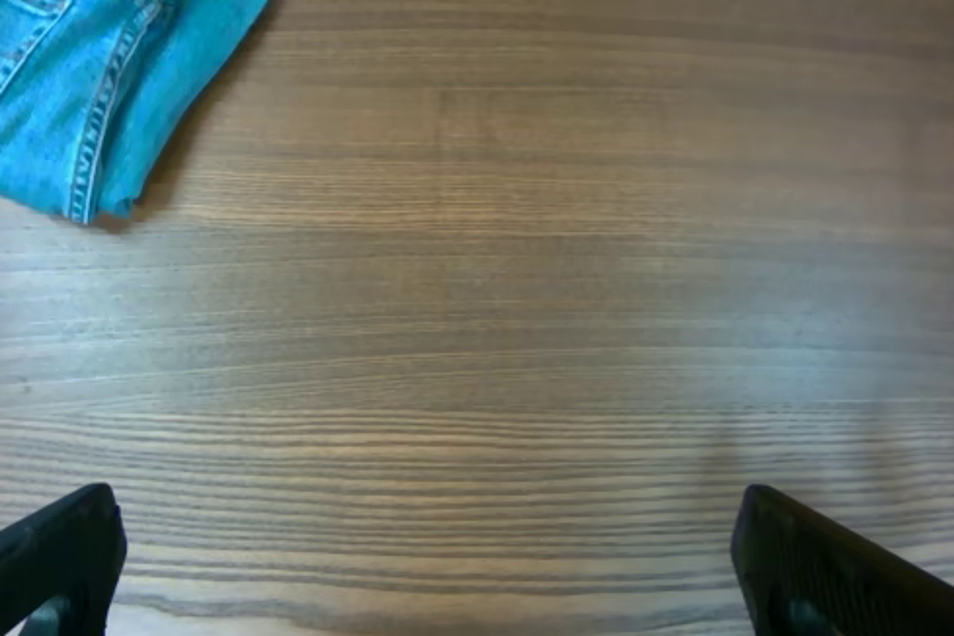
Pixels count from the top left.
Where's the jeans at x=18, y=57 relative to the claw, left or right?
To line up with the jeans at x=18, y=57, the gripper must shift left.
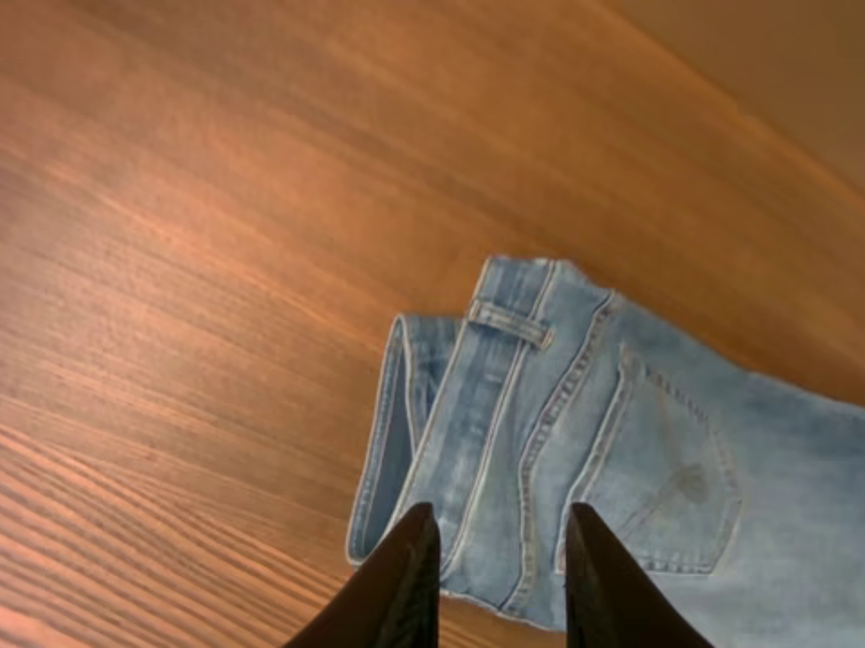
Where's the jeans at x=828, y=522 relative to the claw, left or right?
To line up with the jeans at x=828, y=522, the gripper must shift right.
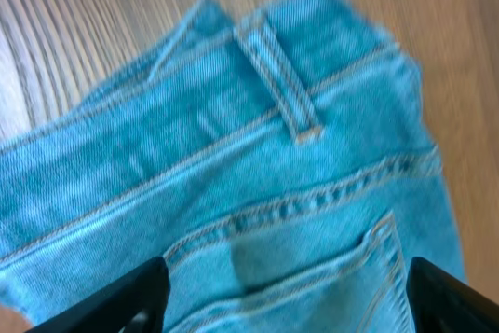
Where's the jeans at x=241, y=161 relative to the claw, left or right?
To line up with the jeans at x=241, y=161, the gripper must shift left.
